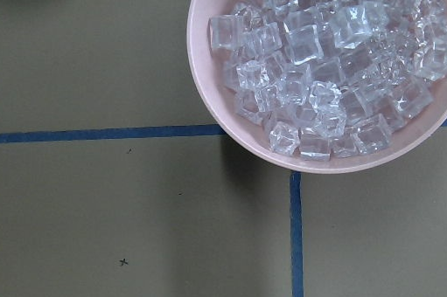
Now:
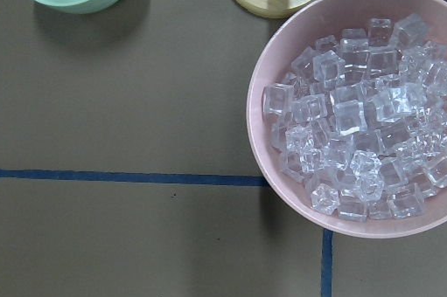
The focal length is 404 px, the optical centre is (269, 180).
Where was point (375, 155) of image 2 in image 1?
[335, 86]
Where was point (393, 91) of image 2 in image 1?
[349, 11]
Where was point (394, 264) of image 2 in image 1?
[367, 207]
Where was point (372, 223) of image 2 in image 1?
[336, 160]
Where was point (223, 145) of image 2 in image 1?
[178, 93]
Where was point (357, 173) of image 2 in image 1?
[315, 106]
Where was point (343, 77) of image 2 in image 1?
[297, 2]
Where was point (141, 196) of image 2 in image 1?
[94, 154]
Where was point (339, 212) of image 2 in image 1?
[301, 152]
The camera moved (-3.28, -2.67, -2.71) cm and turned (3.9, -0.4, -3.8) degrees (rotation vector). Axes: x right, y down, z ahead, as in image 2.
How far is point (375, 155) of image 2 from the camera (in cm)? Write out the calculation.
In image 1: (335, 86)
Lens distortion: small
Without the rotation = (335, 86) rotated by (-3.9, 0.4, 3.8) degrees = (342, 119)
Shift in y = 119 - 155 = -36 px
Pixels from centre = 119 - 180 = -61 px
Depth = (focal length · move down - pixels from centre · move ahead) / shift = (404 · (-2.67) - (-61) · (-2.71)) / (-36) = (-1078.68 - 165.31) / (-36) = -1243.99 / (-36) = 34.6 cm
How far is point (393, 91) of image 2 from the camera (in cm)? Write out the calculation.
In image 1: (349, 11)
Lens distortion: small
Without the rotation = (349, 11) rotated by (-3.9, 0.4, 3.8) degrees = (360, 48)
Shift in y = 48 - 91 = -43 px
Pixels from centre = 48 - 180 = -132 px
Depth = (focal length · move down - pixels from centre · move ahead) / shift = (404 · (-2.67) - (-132) · (-2.71)) / (-43) = (-1078.68 - 357.72) / (-43) = -1436.4 / (-43) = 33.4 cm
